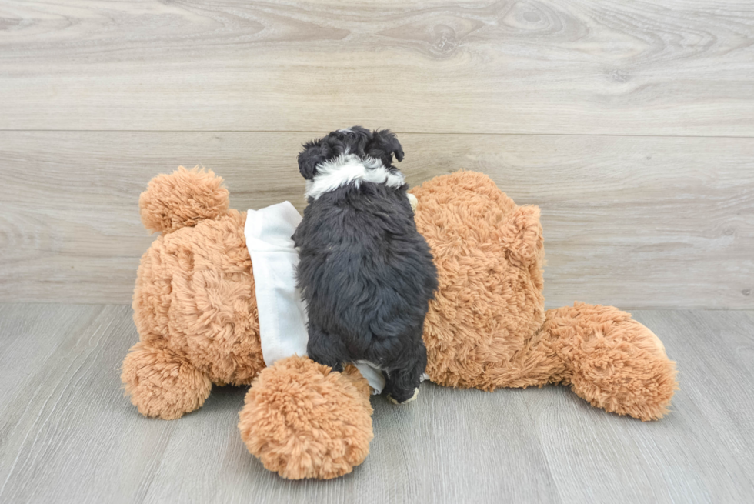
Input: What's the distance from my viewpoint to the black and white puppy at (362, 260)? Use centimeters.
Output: Its depth is about 64.0 centimeters.
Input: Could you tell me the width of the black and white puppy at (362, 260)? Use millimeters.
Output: The black and white puppy at (362, 260): about 123 millimeters.
